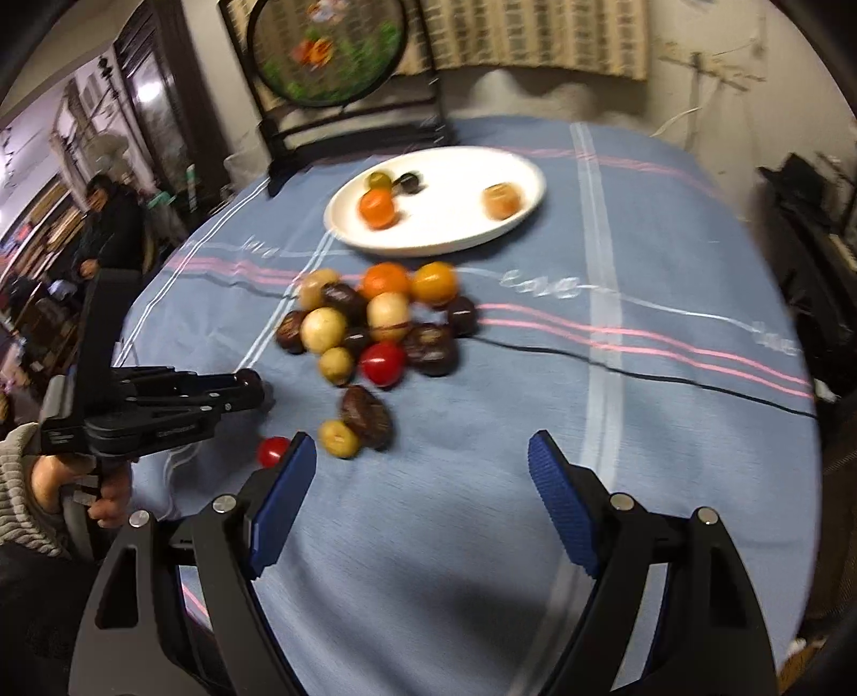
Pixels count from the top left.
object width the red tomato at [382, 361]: 3.2 cm
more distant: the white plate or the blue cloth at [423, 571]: the white plate
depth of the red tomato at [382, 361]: 22.8 cm
